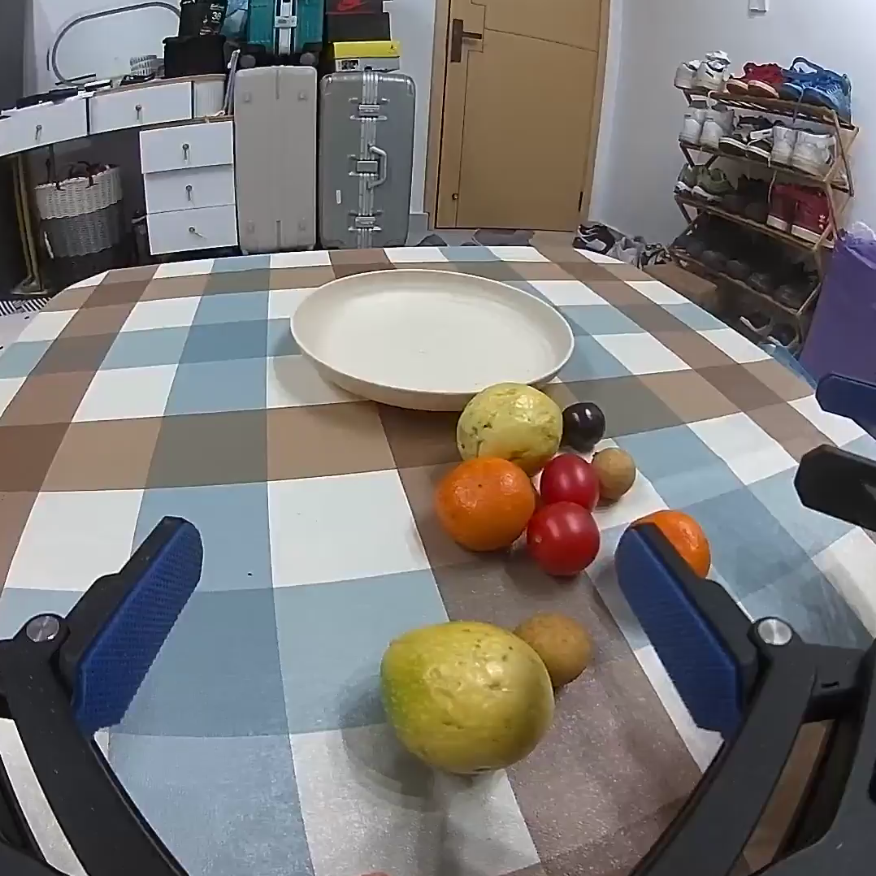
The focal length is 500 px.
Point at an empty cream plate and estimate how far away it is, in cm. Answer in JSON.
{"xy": [431, 324], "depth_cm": 44.1}
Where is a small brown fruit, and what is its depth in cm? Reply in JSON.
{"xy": [614, 470], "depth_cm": 25.1}
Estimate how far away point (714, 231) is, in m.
1.764
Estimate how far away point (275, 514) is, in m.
0.246
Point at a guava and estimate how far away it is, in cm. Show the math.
Location: (509, 430)
Opposite edges: (461, 414), (561, 438)
Size in pixels = sqrt((561 - 461)**2 + (438 - 414)**2) = 103 px
Actual size ~ 5.3 cm
Depth = focal length * actual size / size in pixels = 500 * 5.3 / 103 = 25.7 cm
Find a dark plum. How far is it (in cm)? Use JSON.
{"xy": [583, 426], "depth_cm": 29.0}
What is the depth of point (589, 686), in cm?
16.8
